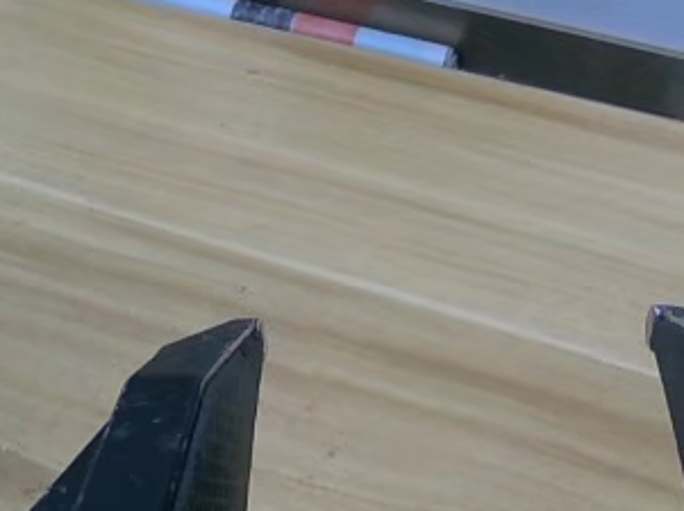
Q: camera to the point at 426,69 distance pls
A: The camera is 36.1 cm from the point at 426,69.
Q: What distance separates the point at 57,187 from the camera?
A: Approximately 33.6 cm.
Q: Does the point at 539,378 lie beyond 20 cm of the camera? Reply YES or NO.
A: YES
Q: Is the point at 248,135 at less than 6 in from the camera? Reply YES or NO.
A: NO
